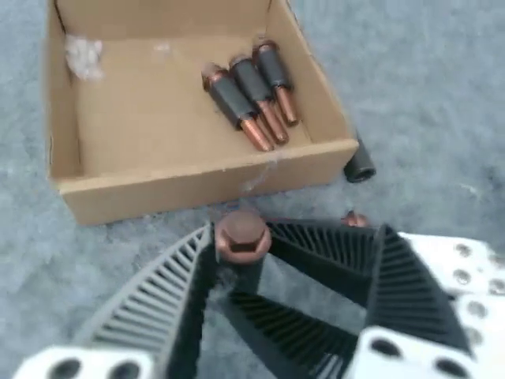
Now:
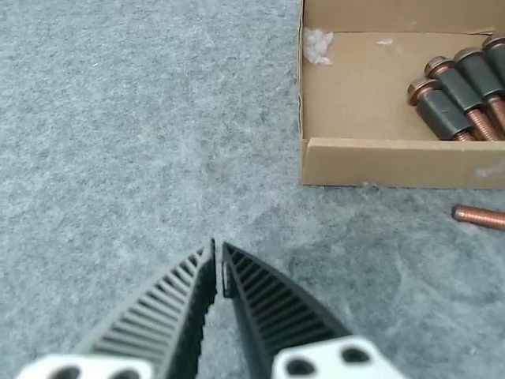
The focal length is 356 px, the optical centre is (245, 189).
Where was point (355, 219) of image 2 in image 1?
[141, 254]
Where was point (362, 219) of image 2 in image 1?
[150, 253]
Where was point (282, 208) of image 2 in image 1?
[56, 262]
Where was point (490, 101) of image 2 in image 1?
[260, 107]
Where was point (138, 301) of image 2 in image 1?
on the gripper
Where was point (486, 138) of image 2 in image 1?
[263, 143]
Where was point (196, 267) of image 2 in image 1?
on the gripper
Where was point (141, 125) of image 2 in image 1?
out of view
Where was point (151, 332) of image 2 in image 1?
on the gripper
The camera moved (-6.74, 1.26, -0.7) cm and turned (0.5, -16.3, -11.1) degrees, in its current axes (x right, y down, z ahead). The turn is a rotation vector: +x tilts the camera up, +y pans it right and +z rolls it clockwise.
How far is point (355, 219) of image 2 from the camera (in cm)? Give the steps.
In image 1: (141, 254)
Lens distortion: small
Without the rotation = (141, 254) rotated by (-0.5, 16.3, 11.1) degrees = (234, 243)
Disparity in x = 234 - 355 = -121 px
Pixels from centre = 234 - 245 = -11 px
Depth = (focal length · move right - pixels from centre · move ahead) / disparity = (356 · (-6.74) - (-11) · (-0.7)) / (-121) = (-2399.44 - 7.7) / (-121) = -2407.14 / (-121) = 19.9 cm
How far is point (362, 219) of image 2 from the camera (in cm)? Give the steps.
In image 1: (150, 253)
Lens distortion: small
Without the rotation = (150, 253) rotated by (-0.5, 16.3, 11.1) degrees = (242, 245)
Disparity in x = 242 - 362 = -120 px
Pixels from centre = 242 - 245 = -3 px
Depth = (focal length · move right - pixels from centre · move ahead) / disparity = (356 · (-6.74) - (-3) · (-0.7)) / (-120) = (-2399.44 - 2.1) / (-120) = -2401.54 / (-120) = 20.0 cm
